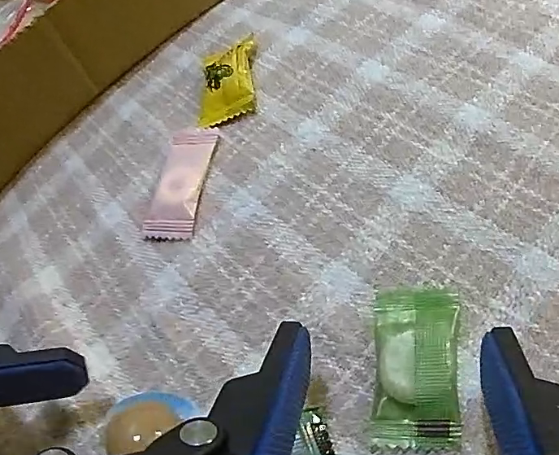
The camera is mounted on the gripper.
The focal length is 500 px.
1. How far apart, point to point, are the green packet at (x=416, y=379) and the cardboard box at (x=62, y=56)? Use a full sentence.
Between the green packet at (x=416, y=379) and the cardboard box at (x=62, y=56), the distance is 21.6 cm.
2. Which is farther from the spot the photo was taken from, the green packet at (x=416, y=379) or the surface at (x=426, y=16)? Use a full sentence.
Of the pair the green packet at (x=416, y=379) and the surface at (x=426, y=16), the one farther out is the surface at (x=426, y=16).
3. How far back from the lens is the cardboard box at (x=62, y=56)? Use a full sentence.
The scene depth at the cardboard box at (x=62, y=56) is 22.5 cm.
4. How far off is the surface at (x=501, y=369) from whoever took this picture? Use a full sentence.
In camera coordinates, the surface at (x=501, y=369) has a depth of 9.4 cm.
5. Is the surface at (x=15, y=395) more than 10 cm from where the picture was taken? (Y/N)
Y.
6. Which is closer to the camera if you compare the yellow packet at (x=227, y=80) and the surface at (x=401, y=106)? Use a full sentence.
For the yellow packet at (x=227, y=80) versus the surface at (x=401, y=106), closer to the camera is the surface at (x=401, y=106).
7. How far apart are the surface at (x=288, y=75) and the yellow packet at (x=227, y=80) in real space, point to point? Use a full sentence.
As the crow flies, the surface at (x=288, y=75) to the yellow packet at (x=227, y=80) is 2.7 cm.
8. How far away does the surface at (x=519, y=282) sit from the point where this was shot? Use a full sentence.
Measured from the camera, the surface at (x=519, y=282) is 13.5 cm away.
